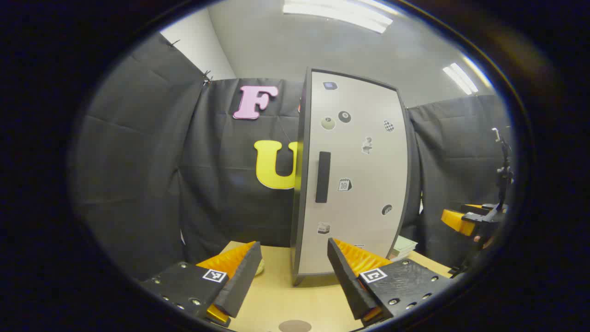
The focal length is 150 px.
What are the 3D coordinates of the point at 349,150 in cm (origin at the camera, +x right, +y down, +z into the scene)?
(15.3, -5.8, 38.8)

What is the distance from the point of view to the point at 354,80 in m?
0.403

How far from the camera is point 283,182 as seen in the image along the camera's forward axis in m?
0.793

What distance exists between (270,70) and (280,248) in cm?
290.9

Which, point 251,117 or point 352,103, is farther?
point 251,117

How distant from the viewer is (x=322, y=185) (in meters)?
0.371

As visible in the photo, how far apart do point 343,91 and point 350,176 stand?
30.8cm

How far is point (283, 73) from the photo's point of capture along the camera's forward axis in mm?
2136

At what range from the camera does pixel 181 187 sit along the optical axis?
2.335 ft

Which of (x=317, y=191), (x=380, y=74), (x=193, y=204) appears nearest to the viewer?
(x=317, y=191)

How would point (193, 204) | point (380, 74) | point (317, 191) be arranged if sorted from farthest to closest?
point (380, 74)
point (193, 204)
point (317, 191)

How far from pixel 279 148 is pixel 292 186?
0.844 feet

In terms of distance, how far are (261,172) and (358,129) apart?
0.575 meters

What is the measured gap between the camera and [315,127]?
1.250ft

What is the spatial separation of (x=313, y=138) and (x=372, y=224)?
0.353m

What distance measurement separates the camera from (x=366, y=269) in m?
0.073

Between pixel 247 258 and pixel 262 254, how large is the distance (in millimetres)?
751

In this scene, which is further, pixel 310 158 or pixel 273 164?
pixel 273 164

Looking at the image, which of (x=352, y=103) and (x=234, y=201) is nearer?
(x=352, y=103)

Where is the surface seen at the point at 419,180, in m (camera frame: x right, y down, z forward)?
(1.057, 0.116, 0.909)

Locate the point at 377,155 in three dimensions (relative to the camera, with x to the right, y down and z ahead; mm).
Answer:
(250, -46, 395)

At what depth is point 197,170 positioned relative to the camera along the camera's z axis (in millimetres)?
757

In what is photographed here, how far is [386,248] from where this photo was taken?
386 mm
